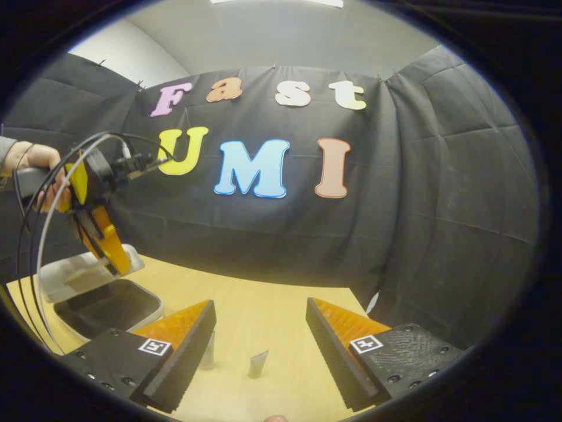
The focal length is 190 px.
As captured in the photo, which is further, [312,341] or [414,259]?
[414,259]

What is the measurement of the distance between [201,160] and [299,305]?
89.2 centimetres

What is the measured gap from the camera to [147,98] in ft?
3.027

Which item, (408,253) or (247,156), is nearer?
(408,253)

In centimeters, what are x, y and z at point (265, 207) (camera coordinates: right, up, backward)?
(-7.1, 2.0, -87.0)

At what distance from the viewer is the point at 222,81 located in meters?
0.901

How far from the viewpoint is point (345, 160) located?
83.2cm

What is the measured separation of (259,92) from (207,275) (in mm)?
1110

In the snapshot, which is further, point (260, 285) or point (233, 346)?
point (260, 285)

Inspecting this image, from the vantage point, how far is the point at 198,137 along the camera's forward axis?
2.983 ft

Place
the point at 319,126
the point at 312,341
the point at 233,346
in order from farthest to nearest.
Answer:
the point at 319,126 → the point at 312,341 → the point at 233,346

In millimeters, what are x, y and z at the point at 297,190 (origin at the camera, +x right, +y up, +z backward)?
(77, 104, -855)

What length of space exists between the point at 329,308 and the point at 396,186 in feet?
2.883

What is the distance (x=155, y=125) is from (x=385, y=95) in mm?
1486

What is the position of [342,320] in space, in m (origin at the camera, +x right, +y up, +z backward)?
(0.043, -0.081, -0.101)

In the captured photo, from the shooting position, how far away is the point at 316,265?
0.843 m

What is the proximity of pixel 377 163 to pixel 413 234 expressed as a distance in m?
0.408

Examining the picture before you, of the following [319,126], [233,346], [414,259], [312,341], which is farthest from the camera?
[319,126]

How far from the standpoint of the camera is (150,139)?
920 millimetres

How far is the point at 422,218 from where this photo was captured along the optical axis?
63.5cm

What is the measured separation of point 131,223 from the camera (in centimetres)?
89.7

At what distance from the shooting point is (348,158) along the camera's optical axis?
831 mm

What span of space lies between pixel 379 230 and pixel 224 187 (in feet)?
2.565
